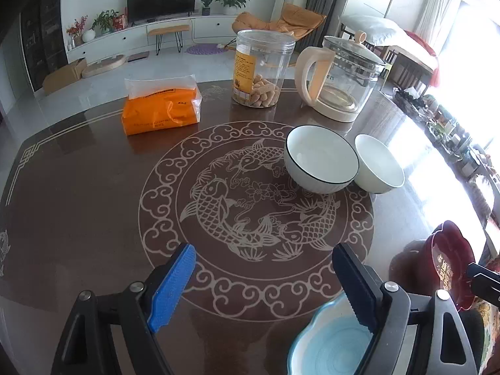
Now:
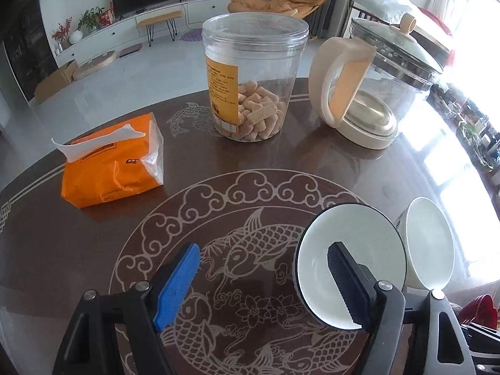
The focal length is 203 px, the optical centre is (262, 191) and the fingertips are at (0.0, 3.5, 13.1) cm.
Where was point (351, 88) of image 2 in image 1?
[321, 79]
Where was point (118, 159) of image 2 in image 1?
[173, 100]
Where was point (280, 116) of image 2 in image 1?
[276, 93]
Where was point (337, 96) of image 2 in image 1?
[313, 85]
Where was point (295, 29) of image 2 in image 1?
[289, 41]
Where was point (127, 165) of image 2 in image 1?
[179, 105]
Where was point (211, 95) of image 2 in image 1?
[235, 75]
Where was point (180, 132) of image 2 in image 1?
[208, 100]
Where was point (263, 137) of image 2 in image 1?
[265, 105]
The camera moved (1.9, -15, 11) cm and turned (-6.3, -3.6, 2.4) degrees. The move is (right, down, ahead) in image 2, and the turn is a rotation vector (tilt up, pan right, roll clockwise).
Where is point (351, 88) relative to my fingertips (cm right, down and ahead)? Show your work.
In image 1: (321, 79)
Lens distortion: too large to triangulate
Depth by eye ≈ 22.9 cm
Right of the camera ≈ 11.9 cm
Down from the camera ≈ -13.9 cm
Offset = (right, down, depth) - fingertips = (11.9, -13.9, 22.9) - (0.0, 3.5, 13.1) = (11.9, -17.4, 9.8) cm
Would closing now pinch that exact spot? no
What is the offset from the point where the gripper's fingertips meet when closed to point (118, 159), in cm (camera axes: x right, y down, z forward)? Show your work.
In image 1: (173, 100)
Lens distortion: too large to triangulate
Depth by eye ≈ 18.1 cm
Right of the camera ≈ -16.1 cm
Down from the camera ≈ -3.6 cm
Offset = (right, down, depth) - fingertips = (-16.1, -3.6, 18.1) - (0.0, 3.5, 13.1) = (-16.1, -7.1, 5.0) cm
Would closing now pinch that exact spot? no
